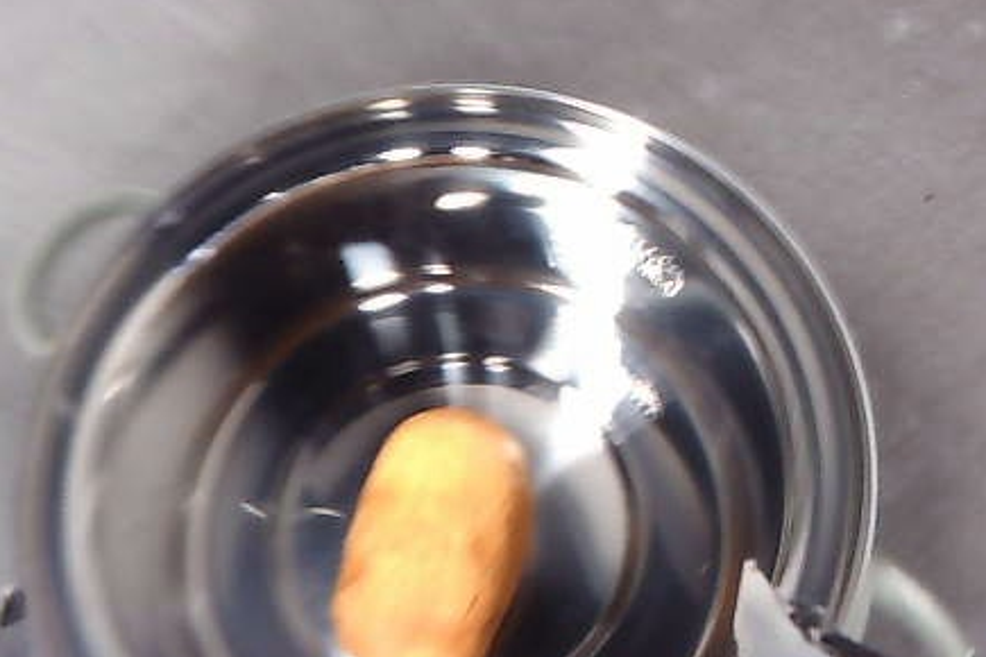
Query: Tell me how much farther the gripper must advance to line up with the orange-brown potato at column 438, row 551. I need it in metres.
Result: 0.15 metres
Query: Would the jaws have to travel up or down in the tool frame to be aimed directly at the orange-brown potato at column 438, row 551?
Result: Down
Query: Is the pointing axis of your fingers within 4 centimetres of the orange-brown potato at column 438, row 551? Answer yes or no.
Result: No
